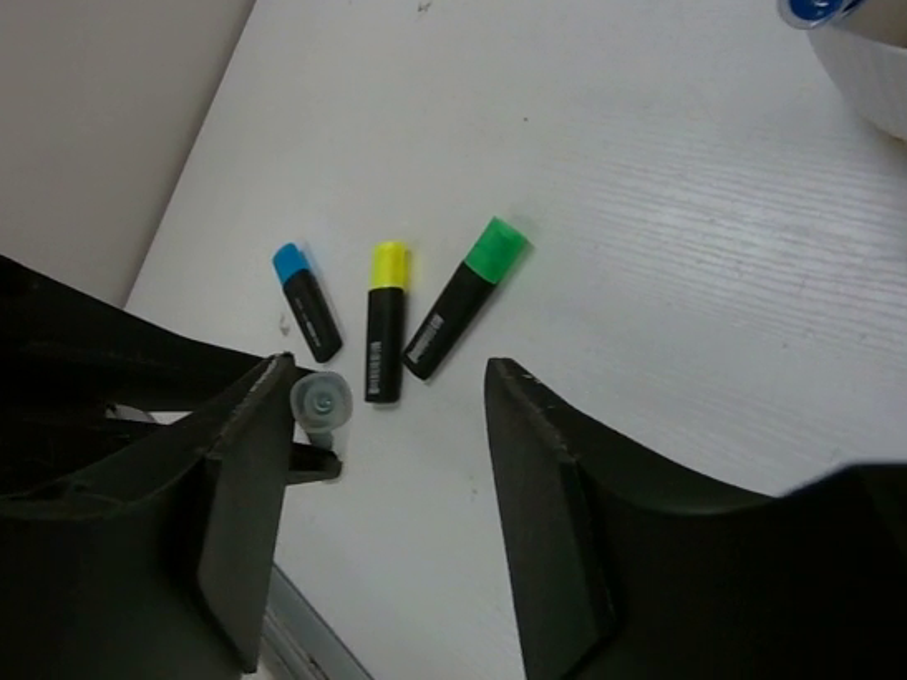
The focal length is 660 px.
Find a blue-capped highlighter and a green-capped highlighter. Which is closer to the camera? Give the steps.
Blue-capped highlighter: at (300, 286), depth ≈ 48.8 cm
Green-capped highlighter: at (488, 264), depth ≈ 37.4 cm
Comparison: 37.4 < 48.8
Answer: green-capped highlighter
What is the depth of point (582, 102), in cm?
37.9
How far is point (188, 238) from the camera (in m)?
0.66
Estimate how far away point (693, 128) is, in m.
0.33
